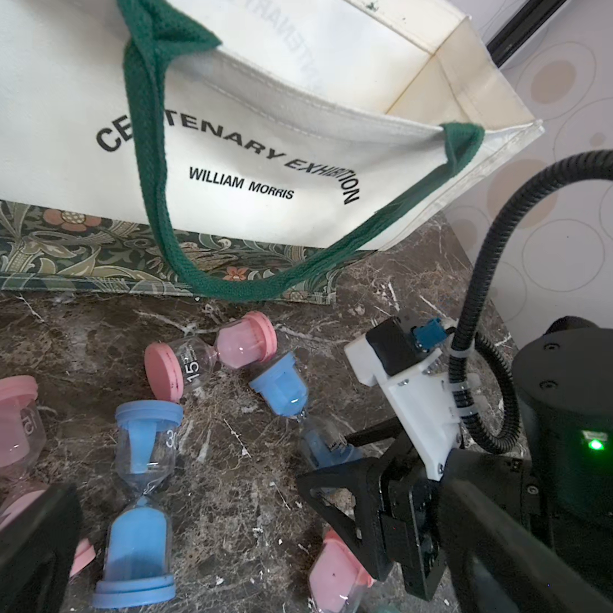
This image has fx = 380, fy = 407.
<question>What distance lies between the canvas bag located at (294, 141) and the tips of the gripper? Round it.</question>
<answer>7 in</answer>
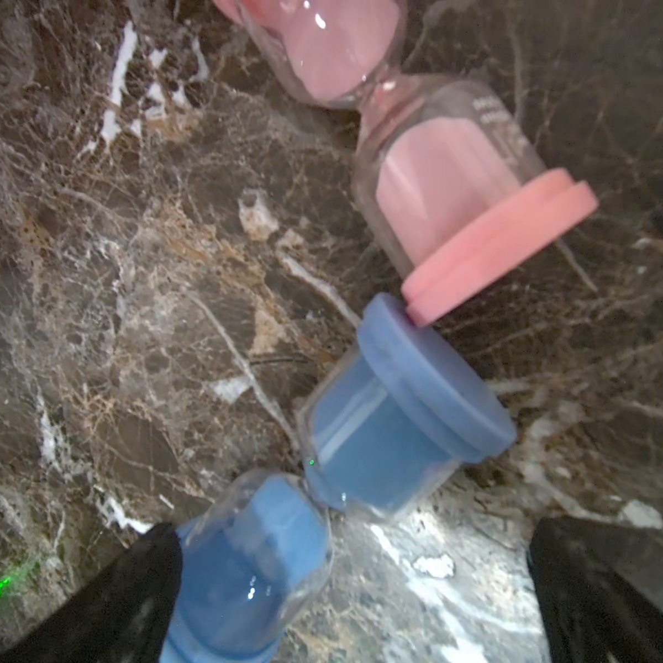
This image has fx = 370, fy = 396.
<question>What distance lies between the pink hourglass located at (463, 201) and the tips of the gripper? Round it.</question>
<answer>3 in</answer>
